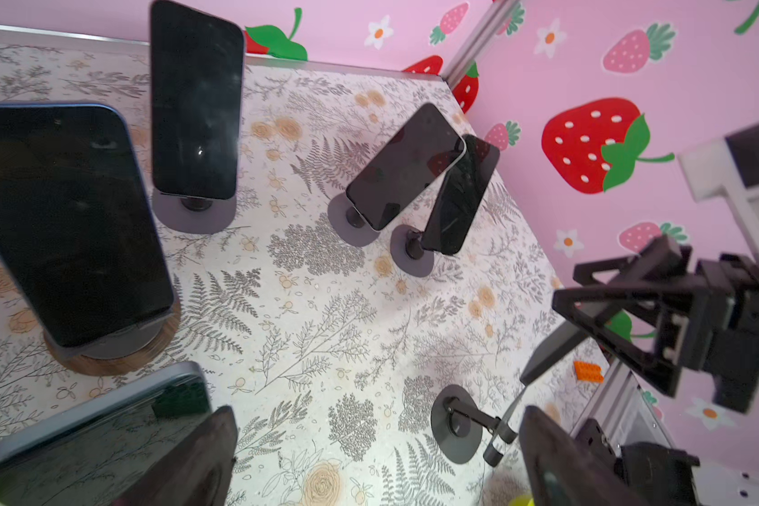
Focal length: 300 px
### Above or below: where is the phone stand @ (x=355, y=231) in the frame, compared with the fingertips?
above

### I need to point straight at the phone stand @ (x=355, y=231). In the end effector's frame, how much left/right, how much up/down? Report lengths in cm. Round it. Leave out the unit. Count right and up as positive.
(-3, -9)

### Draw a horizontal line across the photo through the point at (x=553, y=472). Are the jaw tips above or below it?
above

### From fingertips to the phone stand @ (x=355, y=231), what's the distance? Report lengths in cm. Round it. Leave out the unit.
36

